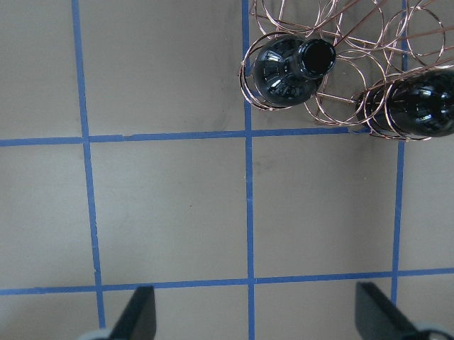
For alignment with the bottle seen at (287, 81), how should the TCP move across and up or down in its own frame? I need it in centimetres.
Right by 4.5 cm, up by 12.4 cm
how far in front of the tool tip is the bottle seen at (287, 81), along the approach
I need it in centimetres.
About 17.2 cm
